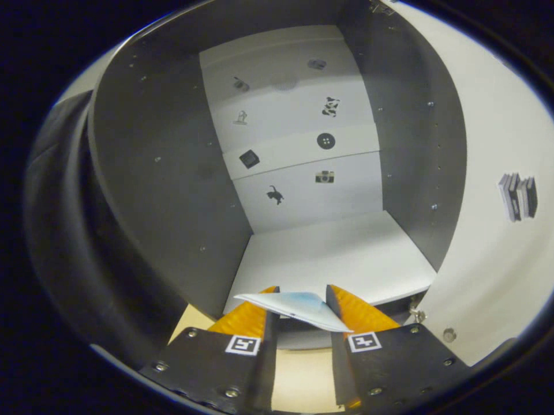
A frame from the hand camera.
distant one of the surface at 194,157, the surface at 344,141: surface at 344,141
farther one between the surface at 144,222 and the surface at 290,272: surface at 290,272
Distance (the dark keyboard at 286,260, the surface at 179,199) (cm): Not in frame.
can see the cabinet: Yep.
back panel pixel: 300,143
